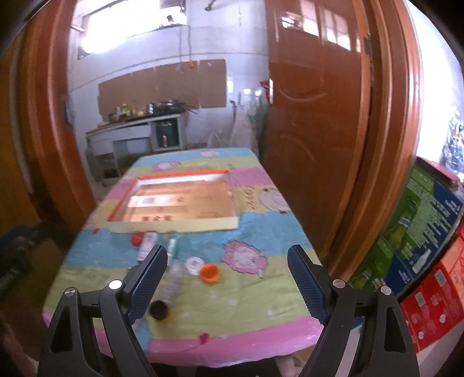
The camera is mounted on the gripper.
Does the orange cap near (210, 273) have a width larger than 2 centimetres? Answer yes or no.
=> yes
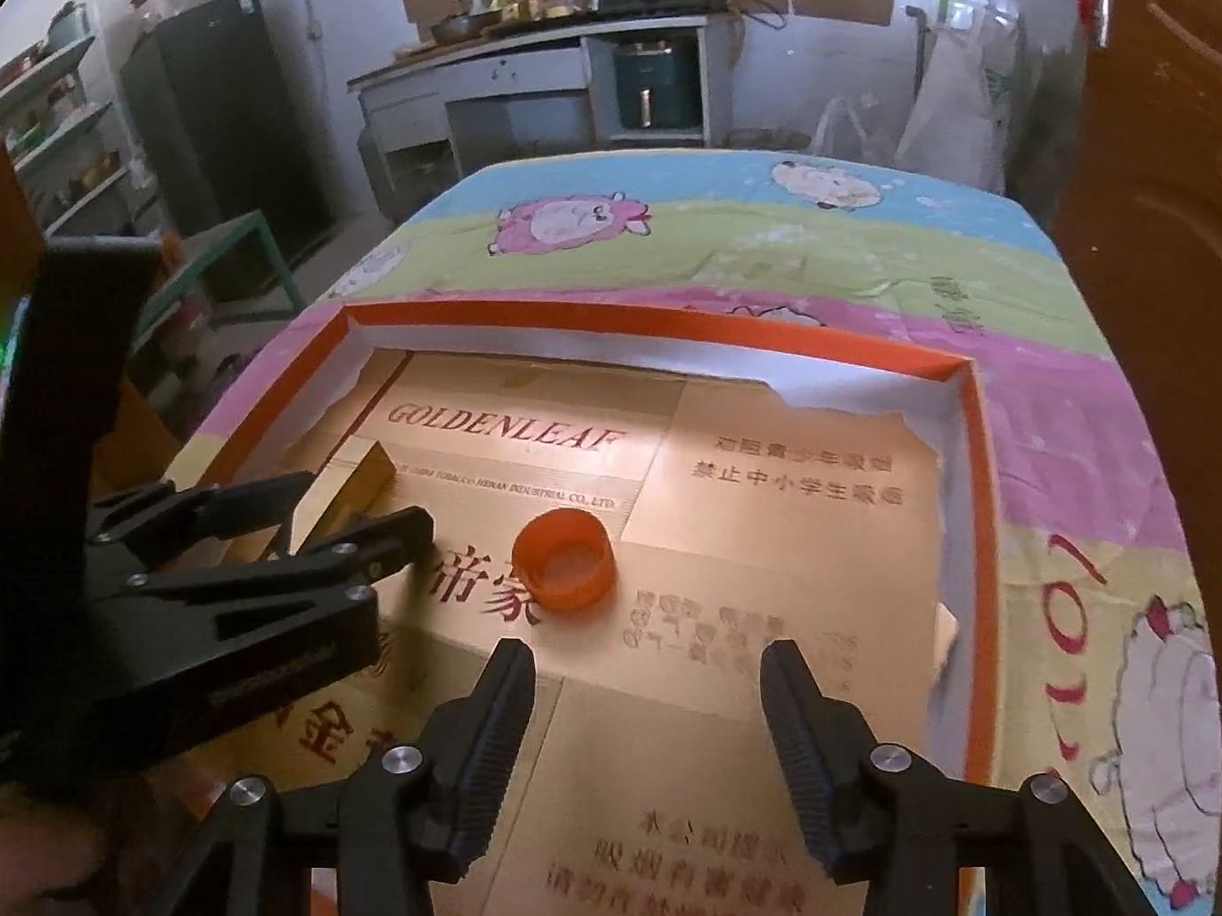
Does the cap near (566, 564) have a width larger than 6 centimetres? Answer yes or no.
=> no
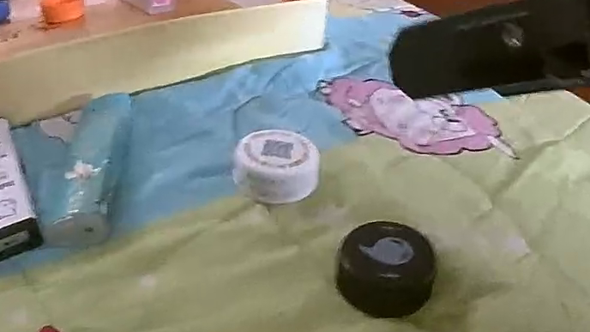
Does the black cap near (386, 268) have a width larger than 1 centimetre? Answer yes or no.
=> yes
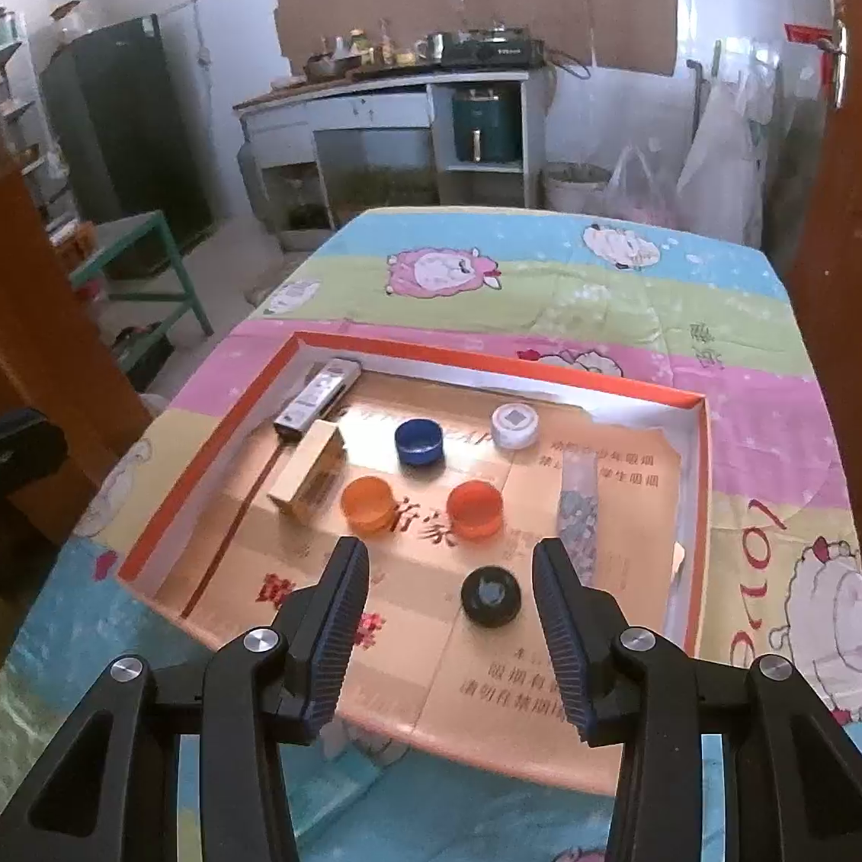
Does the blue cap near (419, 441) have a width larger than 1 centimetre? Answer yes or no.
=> yes
